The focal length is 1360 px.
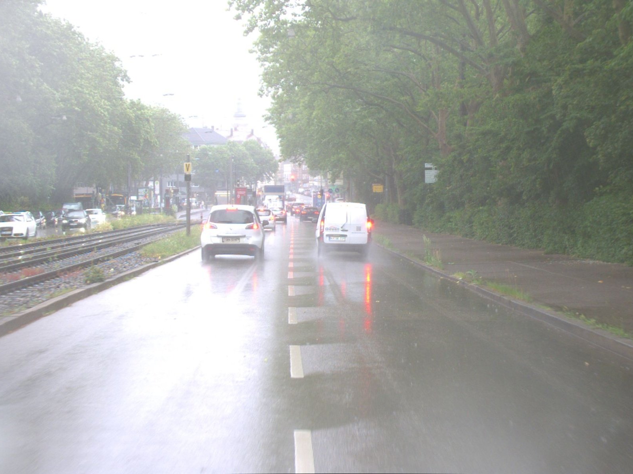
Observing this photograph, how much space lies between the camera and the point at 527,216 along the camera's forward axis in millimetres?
48321

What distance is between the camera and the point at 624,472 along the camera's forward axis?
26.6ft

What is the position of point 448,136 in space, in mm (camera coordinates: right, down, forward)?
(7438, -5645, 76099)

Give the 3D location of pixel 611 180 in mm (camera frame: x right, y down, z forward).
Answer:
(8251, -1576, 37788)

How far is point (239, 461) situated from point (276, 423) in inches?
58.6

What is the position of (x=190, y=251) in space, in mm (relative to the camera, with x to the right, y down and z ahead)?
(-4035, 472, 43639)

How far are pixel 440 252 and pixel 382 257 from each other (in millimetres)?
6247

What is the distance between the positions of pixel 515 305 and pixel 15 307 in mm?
8323

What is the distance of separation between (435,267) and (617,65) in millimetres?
9606

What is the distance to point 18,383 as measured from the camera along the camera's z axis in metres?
12.0

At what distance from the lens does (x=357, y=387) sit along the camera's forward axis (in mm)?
11828

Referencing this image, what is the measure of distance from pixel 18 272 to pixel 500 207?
28377 millimetres

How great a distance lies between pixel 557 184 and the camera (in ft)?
134

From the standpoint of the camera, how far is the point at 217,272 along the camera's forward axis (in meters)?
38.9

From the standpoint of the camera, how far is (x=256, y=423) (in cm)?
964

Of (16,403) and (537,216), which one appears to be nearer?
(16,403)

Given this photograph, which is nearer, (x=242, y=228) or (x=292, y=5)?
(x=242, y=228)

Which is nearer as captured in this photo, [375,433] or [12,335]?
[375,433]

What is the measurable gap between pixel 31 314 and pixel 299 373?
20.4ft

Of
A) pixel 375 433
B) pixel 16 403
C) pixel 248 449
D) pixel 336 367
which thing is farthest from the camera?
pixel 336 367

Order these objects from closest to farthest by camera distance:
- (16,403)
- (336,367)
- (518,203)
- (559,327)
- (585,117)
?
(16,403)
(336,367)
(559,327)
(585,117)
(518,203)

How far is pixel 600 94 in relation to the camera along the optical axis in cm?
3345

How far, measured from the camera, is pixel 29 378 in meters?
12.3
